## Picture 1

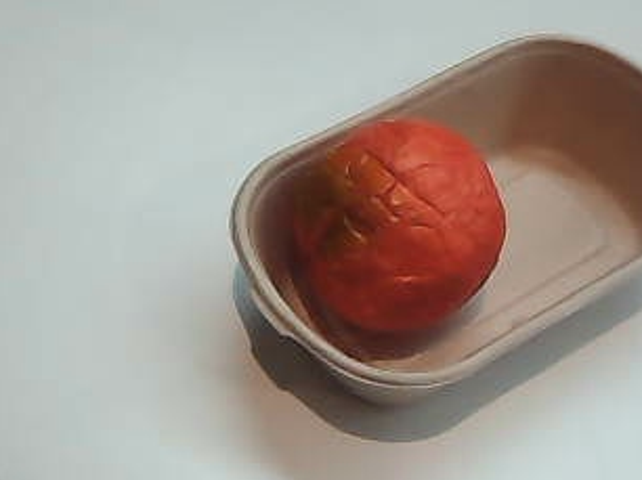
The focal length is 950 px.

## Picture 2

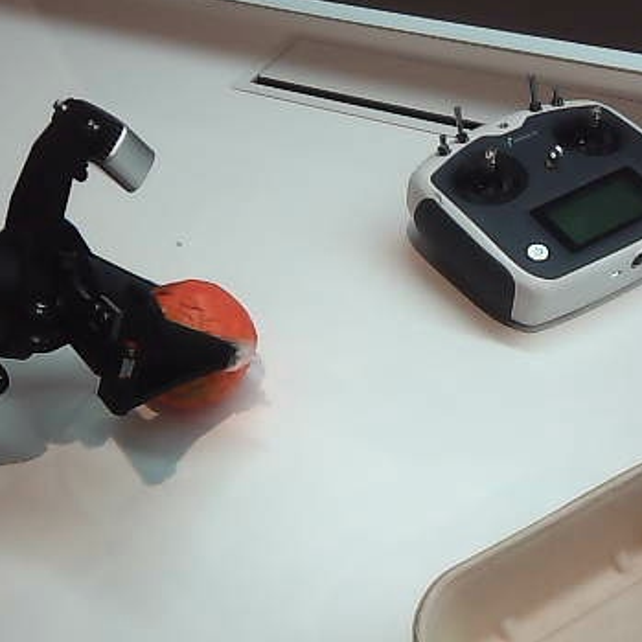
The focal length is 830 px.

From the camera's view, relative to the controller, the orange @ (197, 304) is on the left.
